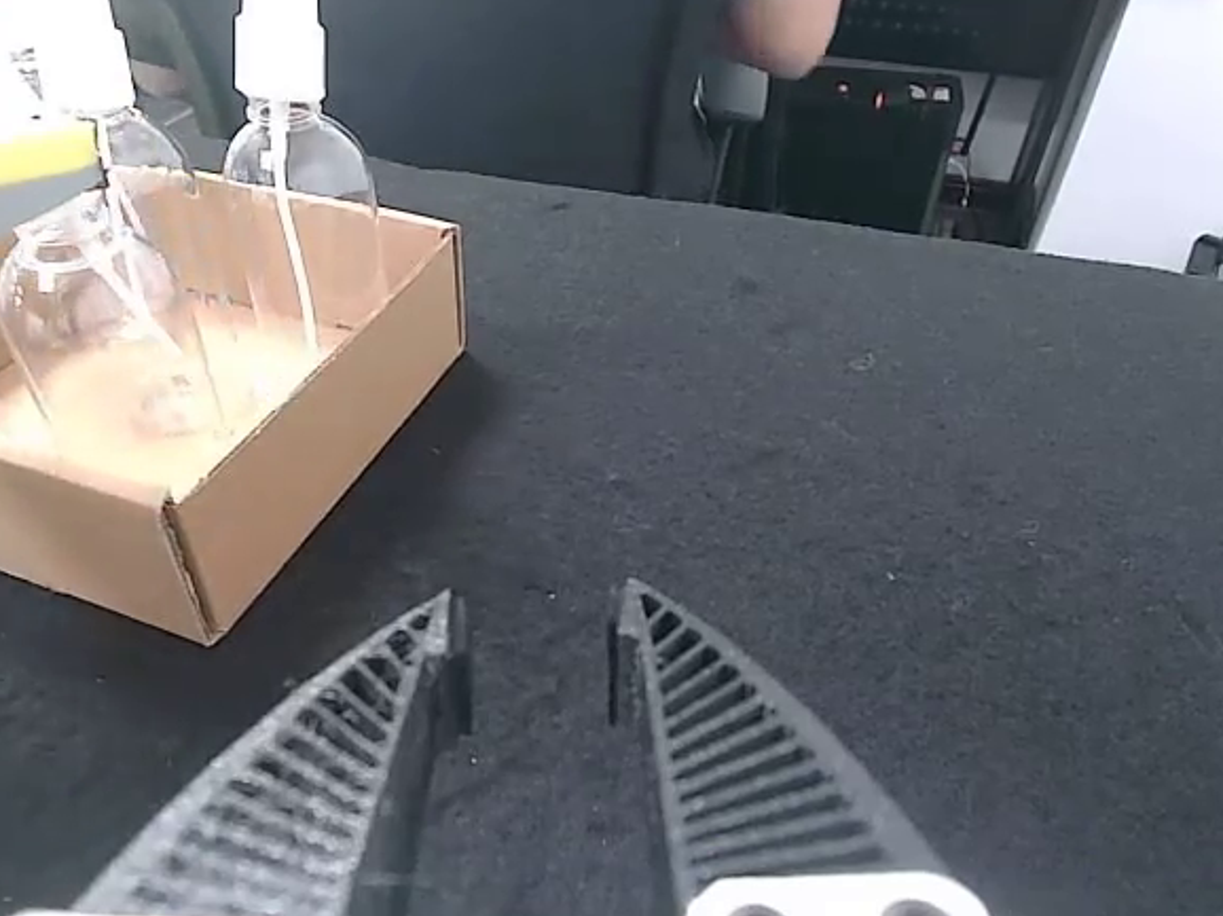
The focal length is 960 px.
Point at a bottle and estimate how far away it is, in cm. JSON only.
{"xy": [288, 151], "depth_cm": 25.4}
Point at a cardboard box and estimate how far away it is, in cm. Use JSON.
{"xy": [180, 557], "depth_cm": 21.9}
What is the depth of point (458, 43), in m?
0.618
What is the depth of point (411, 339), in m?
0.291
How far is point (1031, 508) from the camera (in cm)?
27.9
